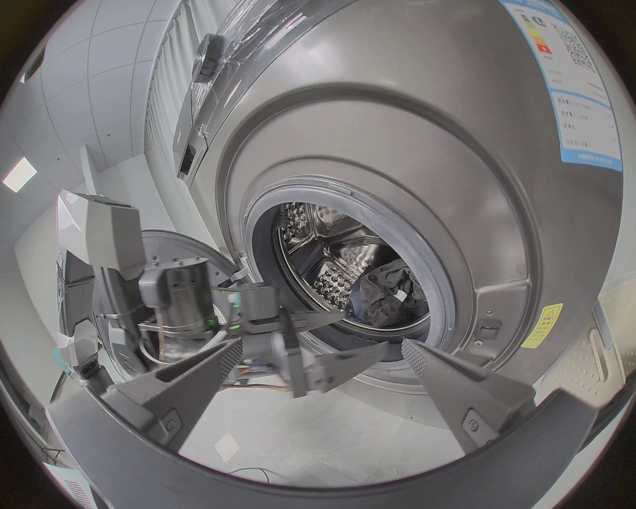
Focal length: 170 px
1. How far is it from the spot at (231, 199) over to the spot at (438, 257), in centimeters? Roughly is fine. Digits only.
27
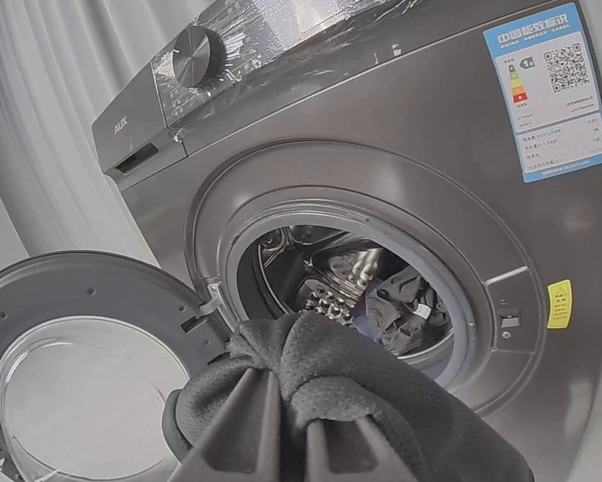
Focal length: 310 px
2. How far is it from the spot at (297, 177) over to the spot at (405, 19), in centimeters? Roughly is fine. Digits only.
17
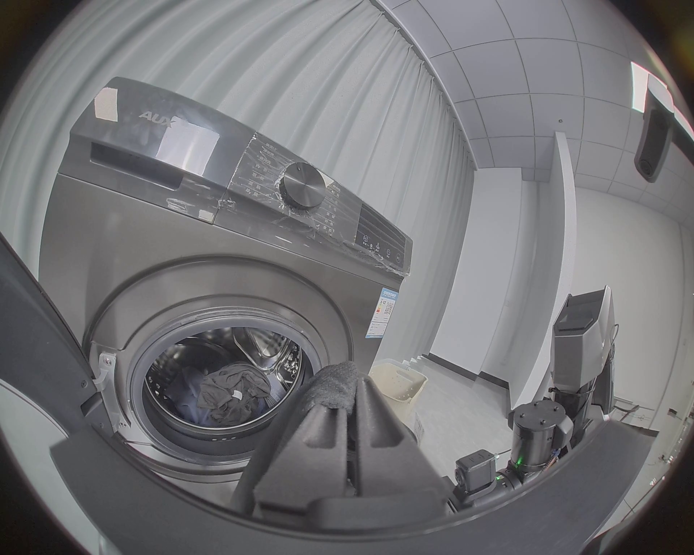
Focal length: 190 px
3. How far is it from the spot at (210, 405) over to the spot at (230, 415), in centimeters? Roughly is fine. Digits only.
5
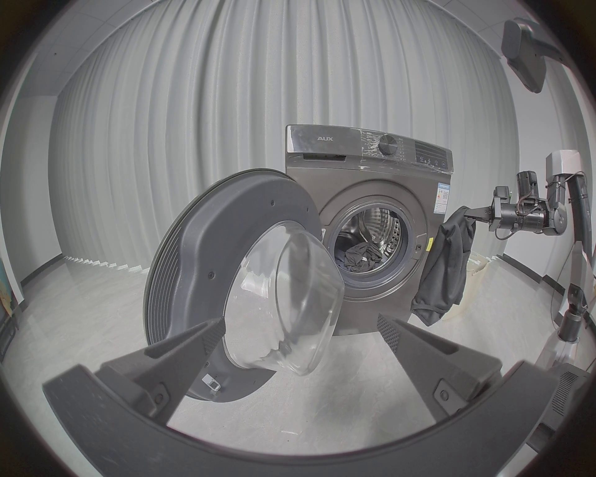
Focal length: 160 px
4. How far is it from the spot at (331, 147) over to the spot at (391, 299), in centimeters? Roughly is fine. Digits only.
62
